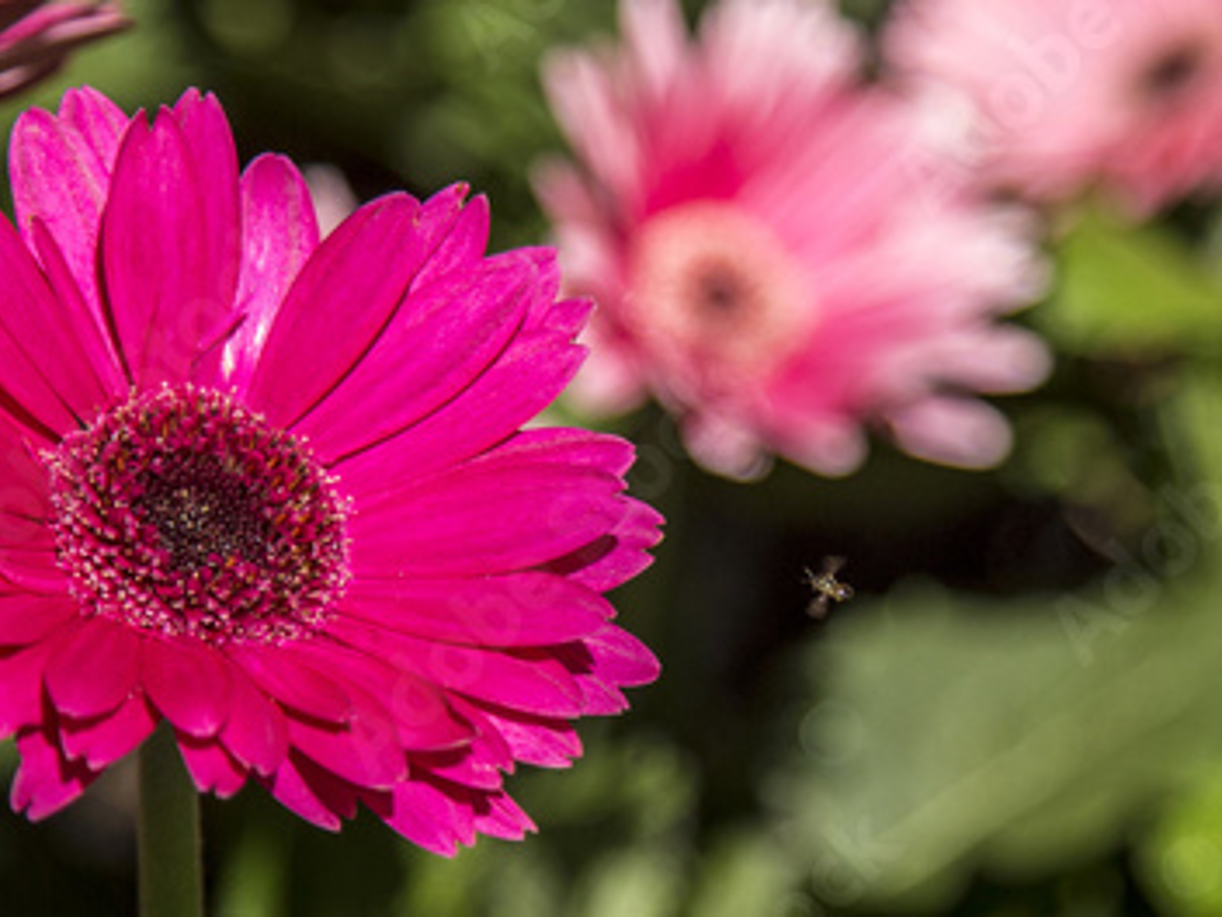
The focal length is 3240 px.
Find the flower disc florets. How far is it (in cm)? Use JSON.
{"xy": [199, 519], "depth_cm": 36.7}
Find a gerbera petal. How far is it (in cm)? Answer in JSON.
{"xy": [168, 244], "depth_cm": 32.6}
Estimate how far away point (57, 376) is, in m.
0.327
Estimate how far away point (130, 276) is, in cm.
32.8
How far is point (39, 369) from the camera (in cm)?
32.7
